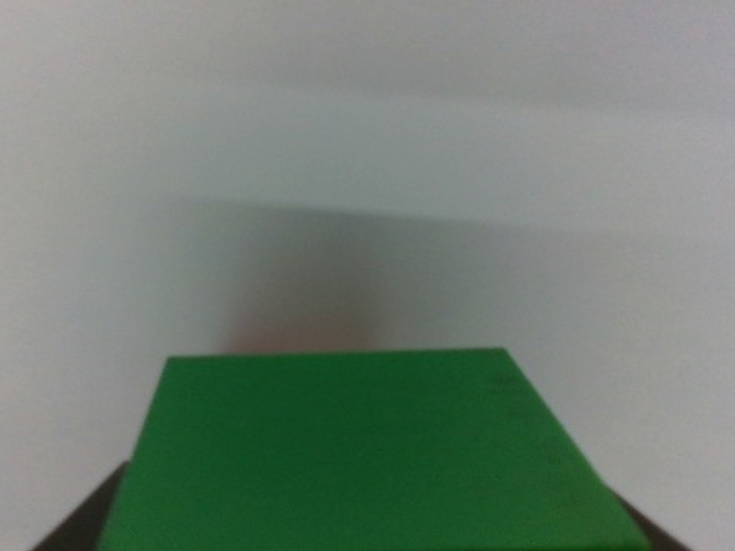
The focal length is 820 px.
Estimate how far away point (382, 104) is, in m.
0.224
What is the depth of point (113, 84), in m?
0.221
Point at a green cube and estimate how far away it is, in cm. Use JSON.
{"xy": [370, 500], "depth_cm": 9.5}
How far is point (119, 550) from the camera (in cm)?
8.5
